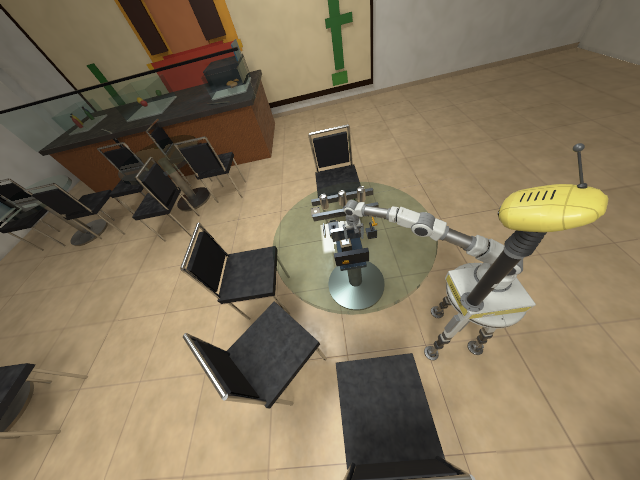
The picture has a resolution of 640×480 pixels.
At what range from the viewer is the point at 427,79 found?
4.522 metres

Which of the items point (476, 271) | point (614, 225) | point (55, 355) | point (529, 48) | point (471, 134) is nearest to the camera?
point (476, 271)

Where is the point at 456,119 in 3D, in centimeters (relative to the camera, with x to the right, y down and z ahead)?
(214.9, -189.7, 353.3)

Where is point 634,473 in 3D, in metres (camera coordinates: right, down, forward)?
(1.647, 1.223, 1.175)

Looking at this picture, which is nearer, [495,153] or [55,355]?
[55,355]

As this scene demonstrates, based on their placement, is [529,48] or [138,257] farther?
[529,48]

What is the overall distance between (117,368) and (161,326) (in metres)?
0.453

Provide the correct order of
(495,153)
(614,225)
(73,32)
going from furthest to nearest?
(73,32) → (495,153) → (614,225)

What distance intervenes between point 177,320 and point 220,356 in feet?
4.355

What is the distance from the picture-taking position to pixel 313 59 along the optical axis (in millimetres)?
4106

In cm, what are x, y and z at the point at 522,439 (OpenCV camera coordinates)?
(119.3, 117.5, 132.1)

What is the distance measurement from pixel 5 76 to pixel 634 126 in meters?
9.541

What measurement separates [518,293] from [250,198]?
3064 millimetres

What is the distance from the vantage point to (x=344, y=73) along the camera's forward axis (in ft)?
14.052

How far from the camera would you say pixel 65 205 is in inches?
108.59

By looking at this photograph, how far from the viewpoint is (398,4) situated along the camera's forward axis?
12.049 ft

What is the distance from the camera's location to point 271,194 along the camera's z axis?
3.222 meters

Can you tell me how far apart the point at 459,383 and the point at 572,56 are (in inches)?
245.42

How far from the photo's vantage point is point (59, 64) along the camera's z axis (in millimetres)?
3892

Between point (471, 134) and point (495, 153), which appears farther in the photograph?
point (471, 134)

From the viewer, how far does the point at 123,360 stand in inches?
82.01

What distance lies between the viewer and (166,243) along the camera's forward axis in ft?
9.797

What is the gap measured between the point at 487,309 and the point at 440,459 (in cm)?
65.1
